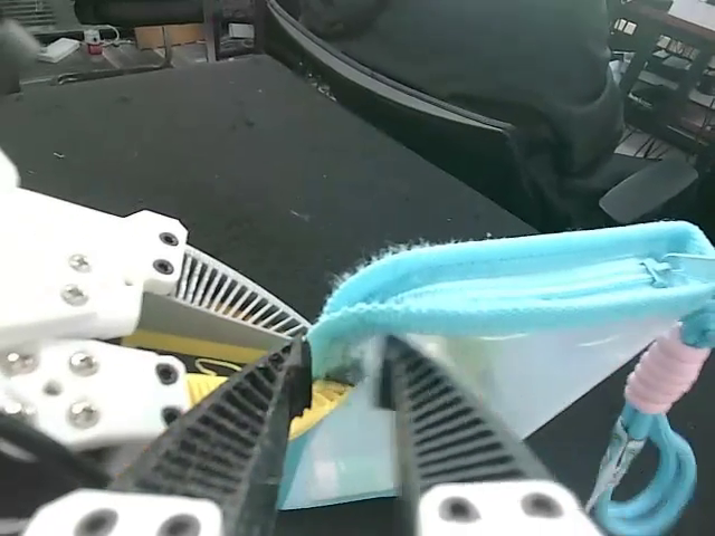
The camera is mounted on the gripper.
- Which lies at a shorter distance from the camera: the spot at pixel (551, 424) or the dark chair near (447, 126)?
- the spot at pixel (551, 424)
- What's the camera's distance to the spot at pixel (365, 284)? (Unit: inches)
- 6.1 inches
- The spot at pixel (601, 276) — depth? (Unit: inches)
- 6.4 inches
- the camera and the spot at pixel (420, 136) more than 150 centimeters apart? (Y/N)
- N
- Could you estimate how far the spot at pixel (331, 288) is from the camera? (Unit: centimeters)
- 39.3 centimeters
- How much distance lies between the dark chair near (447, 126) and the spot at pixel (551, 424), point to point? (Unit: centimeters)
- 41.9 centimeters
